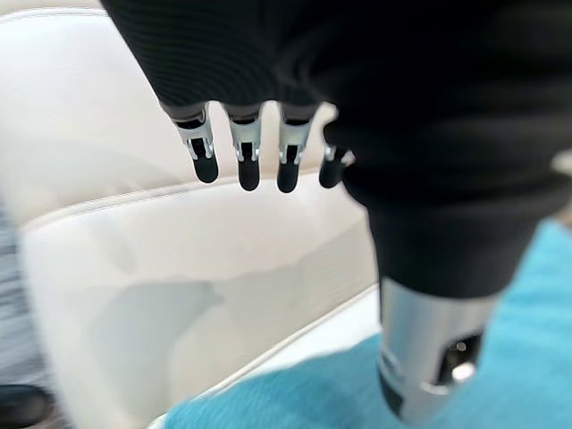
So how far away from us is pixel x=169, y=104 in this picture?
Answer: 3.7 inches.
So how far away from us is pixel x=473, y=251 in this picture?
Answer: 2.3 inches.
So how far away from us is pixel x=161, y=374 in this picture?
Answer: 7.9 inches.
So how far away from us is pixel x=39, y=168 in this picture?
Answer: 8.4 inches.
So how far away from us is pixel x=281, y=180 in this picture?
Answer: 8.0 inches.
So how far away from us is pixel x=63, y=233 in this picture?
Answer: 8.3 inches.
